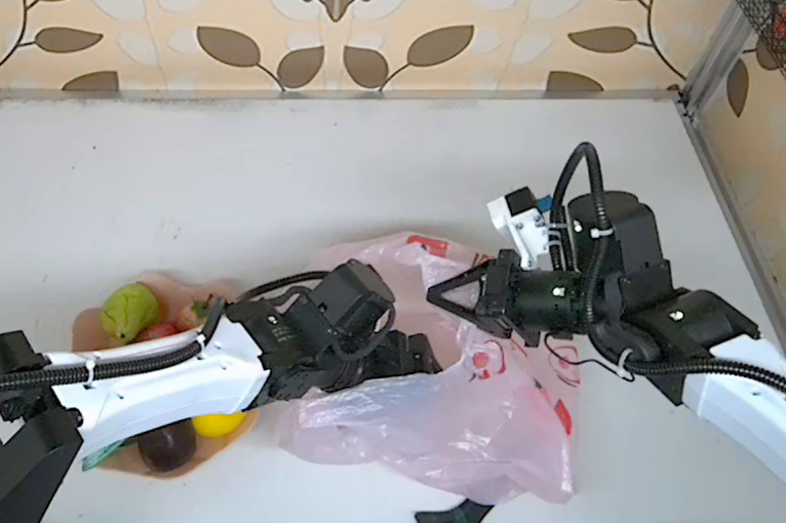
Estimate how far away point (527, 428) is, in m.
0.791
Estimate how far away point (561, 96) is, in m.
1.241
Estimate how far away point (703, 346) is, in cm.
55.5
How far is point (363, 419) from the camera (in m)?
0.694
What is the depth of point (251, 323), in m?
0.626
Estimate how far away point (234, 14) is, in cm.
113.8
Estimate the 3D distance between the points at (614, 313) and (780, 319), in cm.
57.8
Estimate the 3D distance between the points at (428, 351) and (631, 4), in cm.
67.2
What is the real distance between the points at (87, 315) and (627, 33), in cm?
89.5
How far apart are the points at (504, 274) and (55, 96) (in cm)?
83.2
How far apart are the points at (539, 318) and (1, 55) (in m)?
0.925
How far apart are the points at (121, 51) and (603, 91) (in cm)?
79.6
